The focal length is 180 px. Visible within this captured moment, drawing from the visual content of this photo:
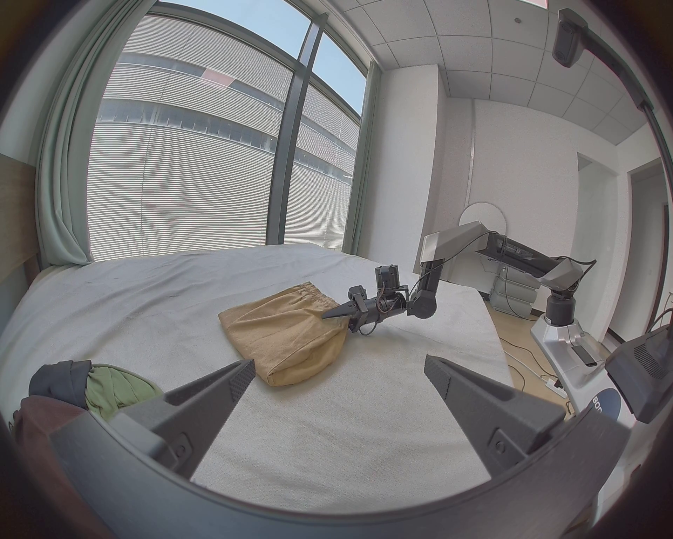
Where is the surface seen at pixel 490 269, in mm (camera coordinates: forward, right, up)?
(2074, 2166, 6)

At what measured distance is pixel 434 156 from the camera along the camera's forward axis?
66.26 inches

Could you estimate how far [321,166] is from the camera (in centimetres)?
167.5

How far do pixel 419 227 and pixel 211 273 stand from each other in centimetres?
194.5

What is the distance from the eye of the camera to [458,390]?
6.2cm

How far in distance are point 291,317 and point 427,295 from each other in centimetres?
29.8

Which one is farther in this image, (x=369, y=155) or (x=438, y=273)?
(x=369, y=155)

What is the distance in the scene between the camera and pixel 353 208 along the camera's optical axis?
2048 millimetres

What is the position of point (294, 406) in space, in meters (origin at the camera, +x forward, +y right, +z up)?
(0.222, -0.061, -0.199)

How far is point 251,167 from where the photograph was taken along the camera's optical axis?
1.205m

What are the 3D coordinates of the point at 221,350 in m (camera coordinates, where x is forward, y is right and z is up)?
(0.291, -0.217, -0.152)

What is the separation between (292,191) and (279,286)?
1147 mm

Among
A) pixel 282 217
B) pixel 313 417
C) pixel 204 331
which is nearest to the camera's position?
pixel 313 417

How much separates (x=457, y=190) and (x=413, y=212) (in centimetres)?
99.1

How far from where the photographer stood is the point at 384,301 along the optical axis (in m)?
0.408

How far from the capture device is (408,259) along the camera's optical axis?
6.549ft

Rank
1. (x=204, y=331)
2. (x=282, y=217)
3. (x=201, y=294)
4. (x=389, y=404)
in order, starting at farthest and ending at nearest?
(x=282, y=217), (x=201, y=294), (x=204, y=331), (x=389, y=404)

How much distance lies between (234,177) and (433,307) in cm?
141.7

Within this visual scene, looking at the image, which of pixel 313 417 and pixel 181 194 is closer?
pixel 313 417

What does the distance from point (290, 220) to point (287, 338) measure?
4.616ft

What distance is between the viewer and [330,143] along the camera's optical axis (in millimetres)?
1683

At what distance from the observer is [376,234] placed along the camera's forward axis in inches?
83.98

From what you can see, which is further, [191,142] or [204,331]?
[191,142]
